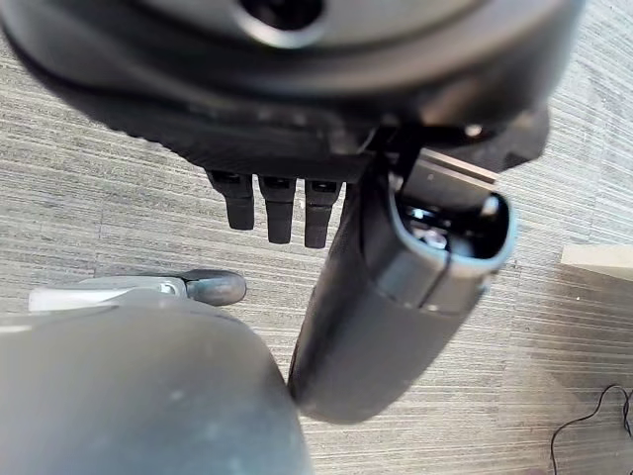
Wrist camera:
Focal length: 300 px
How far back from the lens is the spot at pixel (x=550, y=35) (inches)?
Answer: About 1.6 inches
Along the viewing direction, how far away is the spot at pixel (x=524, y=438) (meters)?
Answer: About 0.860 meters
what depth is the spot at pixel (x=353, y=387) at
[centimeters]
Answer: About 8.6 centimeters
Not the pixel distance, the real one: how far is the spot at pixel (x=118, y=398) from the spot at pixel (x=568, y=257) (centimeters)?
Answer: About 108.0 centimeters
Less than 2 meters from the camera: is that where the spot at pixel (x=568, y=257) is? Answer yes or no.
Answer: Yes
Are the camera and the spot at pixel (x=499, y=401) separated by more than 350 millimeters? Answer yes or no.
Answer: Yes
